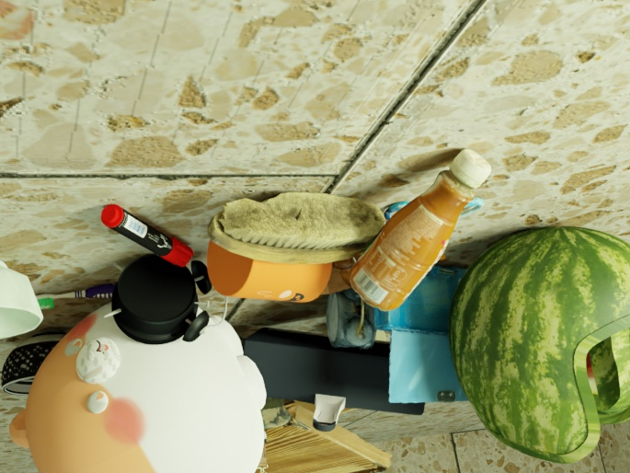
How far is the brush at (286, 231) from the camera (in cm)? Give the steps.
Opposite edges: (208, 225), (383, 225)
True size parallel to the image plane ≈ 16.0 cm
Size in the image = 383 - 208 = 175 px
Focal length ≈ 840 px
Distance from the camera = focal length · true size / size in the image = 840 · 16.0 / 175 = 76.8 cm
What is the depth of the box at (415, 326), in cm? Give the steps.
Opposite edges: (434, 266), (436, 401)
True size parallel to the image plane ≈ 16.7 cm
Size in the image = √((436 - 434)² + (401 - 266)²) = 135 px
Distance from the camera = focal length · true size / size in the image = 840 · 16.7 / 135 = 103.9 cm
